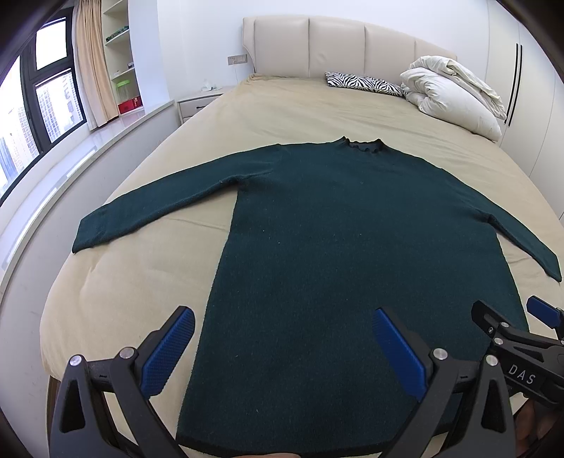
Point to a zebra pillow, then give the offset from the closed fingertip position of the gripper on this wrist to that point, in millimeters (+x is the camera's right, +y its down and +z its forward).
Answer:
[365, 84], offset (567, -1122, 1004)

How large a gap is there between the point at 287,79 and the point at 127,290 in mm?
1701

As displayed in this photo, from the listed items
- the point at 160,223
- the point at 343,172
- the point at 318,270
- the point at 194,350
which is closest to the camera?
the point at 194,350

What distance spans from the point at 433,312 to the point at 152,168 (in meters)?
0.554

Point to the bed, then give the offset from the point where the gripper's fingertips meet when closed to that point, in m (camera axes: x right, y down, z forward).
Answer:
[282,106], offset (-0.004, -0.539, 0.570)

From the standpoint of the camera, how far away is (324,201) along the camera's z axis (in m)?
0.307

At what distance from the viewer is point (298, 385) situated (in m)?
0.153

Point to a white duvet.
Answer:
(455, 95)

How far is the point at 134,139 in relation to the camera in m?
1.042

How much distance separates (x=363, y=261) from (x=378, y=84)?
60.54 inches

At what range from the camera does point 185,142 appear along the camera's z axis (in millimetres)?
490

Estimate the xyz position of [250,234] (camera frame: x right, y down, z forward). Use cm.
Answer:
(-4.0, -0.7, 26.5)

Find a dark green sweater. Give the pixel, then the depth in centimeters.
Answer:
(335, 229), 27.4 centimeters

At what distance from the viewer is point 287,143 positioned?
456mm

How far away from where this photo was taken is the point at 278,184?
33.0 centimetres

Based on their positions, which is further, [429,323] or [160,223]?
[160,223]

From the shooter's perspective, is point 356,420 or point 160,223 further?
point 160,223

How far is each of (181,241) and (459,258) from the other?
0.394 meters

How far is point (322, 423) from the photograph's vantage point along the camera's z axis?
128 mm

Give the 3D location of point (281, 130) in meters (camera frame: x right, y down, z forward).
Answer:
(-0.005, -0.286, 0.514)

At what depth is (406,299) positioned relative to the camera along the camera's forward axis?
0.207 meters
